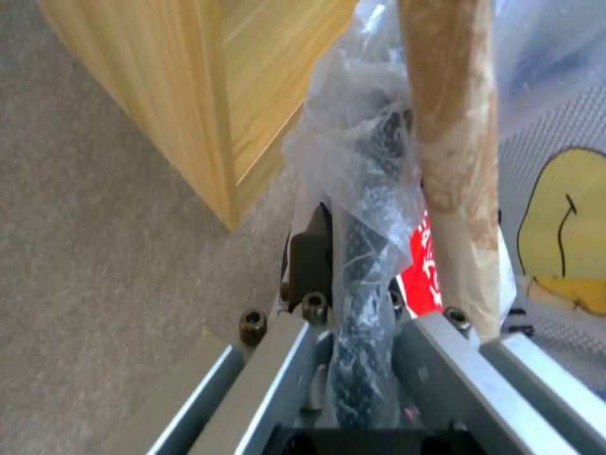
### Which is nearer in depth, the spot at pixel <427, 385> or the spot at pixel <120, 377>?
The spot at pixel <427, 385>

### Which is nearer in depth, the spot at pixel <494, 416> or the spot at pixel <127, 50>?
The spot at pixel <494, 416>

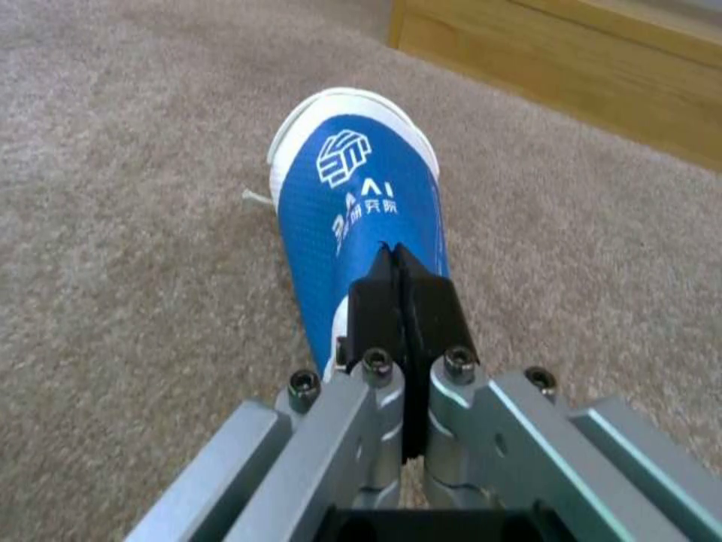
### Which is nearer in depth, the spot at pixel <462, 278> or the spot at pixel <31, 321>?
The spot at pixel <31, 321>

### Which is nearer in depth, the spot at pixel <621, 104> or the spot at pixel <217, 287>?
The spot at pixel <217, 287>

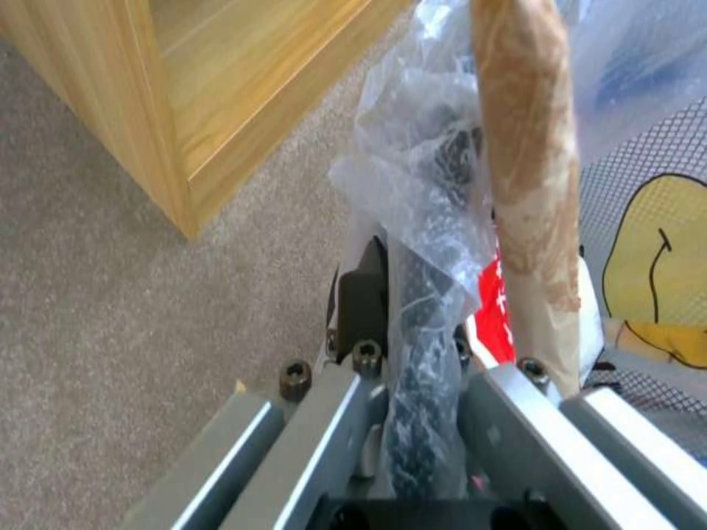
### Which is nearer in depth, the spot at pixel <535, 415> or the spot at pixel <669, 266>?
The spot at pixel <535, 415>

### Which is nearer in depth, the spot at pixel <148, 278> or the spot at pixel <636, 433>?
The spot at pixel <636, 433>

